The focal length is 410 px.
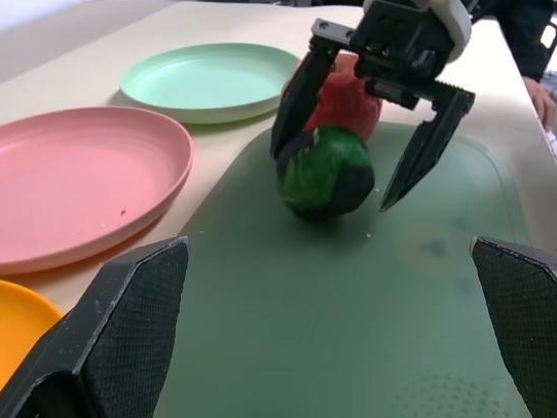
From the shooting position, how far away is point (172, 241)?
9.3 cm

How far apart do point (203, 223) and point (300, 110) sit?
9.5cm

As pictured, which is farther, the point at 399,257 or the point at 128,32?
the point at 128,32

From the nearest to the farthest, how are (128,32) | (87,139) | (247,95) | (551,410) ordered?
(551,410) < (87,139) < (247,95) < (128,32)

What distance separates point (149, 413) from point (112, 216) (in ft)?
0.713

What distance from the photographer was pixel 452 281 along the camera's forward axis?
20.9 cm

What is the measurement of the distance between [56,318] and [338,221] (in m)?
0.160

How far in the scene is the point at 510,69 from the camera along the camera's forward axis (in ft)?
1.514

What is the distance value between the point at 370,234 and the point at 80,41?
56.4cm

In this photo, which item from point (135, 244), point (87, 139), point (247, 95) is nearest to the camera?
point (135, 244)

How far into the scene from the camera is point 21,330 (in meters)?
0.193

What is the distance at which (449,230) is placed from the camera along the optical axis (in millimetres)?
240

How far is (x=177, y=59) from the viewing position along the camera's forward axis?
49.4cm

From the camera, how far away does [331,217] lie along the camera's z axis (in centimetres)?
24.1

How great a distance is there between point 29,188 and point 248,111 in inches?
7.33

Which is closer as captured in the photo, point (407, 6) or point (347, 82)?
point (407, 6)

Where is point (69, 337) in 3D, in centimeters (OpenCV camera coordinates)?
(-3.1, 1.9, 6.1)

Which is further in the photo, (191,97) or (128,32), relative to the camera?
(128,32)

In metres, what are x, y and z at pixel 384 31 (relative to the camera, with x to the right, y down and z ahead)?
(0.057, -0.095, 0.215)

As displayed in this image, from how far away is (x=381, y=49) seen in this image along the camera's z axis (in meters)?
0.219

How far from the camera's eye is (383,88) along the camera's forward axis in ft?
0.814

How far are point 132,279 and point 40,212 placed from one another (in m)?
0.246

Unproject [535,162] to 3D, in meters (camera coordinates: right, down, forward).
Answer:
(0.196, -0.035, 0.298)
